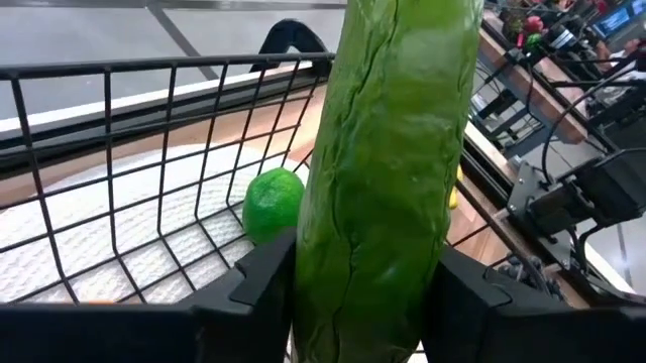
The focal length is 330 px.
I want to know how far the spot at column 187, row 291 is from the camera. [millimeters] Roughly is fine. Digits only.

211

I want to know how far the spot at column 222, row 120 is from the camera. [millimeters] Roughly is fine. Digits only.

313

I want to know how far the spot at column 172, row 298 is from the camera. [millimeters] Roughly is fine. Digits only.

204

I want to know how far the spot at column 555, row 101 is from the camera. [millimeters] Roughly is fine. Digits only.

1323

